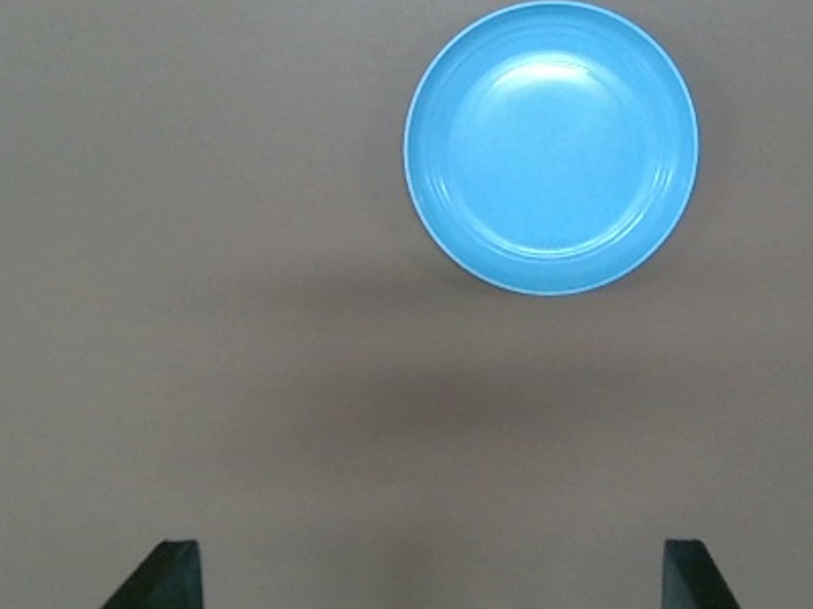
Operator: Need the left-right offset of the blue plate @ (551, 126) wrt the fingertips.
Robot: Estimate: 5.6 cm to the right.
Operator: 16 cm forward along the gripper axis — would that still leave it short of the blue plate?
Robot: Yes
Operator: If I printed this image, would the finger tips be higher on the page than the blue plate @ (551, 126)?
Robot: No.
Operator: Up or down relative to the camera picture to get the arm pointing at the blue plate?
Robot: Head up to aim at the blue plate.
